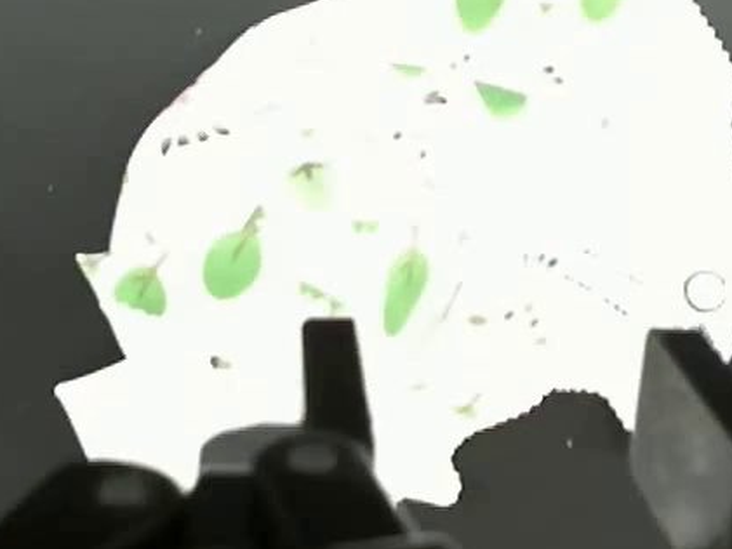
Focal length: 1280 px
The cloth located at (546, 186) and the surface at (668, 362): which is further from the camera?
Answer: Depth comparison of the cloth located at (546, 186) and the surface at (668, 362): the farther is the cloth located at (546, 186).
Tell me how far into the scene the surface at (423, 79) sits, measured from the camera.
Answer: Along the camera's viewing axis, the surface at (423, 79) is 12.1 inches out.
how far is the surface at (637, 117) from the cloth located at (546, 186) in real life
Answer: Going straight from the cloth located at (546, 186) to the surface at (637, 117) covers 1.1 inches.
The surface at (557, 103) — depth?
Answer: Relative to the camera, the surface at (557, 103) sits at a depth of 12.2 inches.
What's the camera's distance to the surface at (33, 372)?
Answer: The z-distance from the camera to the surface at (33, 372) is 12.8 inches.
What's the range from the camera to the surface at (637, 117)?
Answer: Seen from the camera, the surface at (637, 117) lies at a depth of 12.2 inches.
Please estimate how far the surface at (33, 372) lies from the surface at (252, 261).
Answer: The estimated distance from the surface at (252, 261) to the surface at (33, 372) is 2.6 inches.
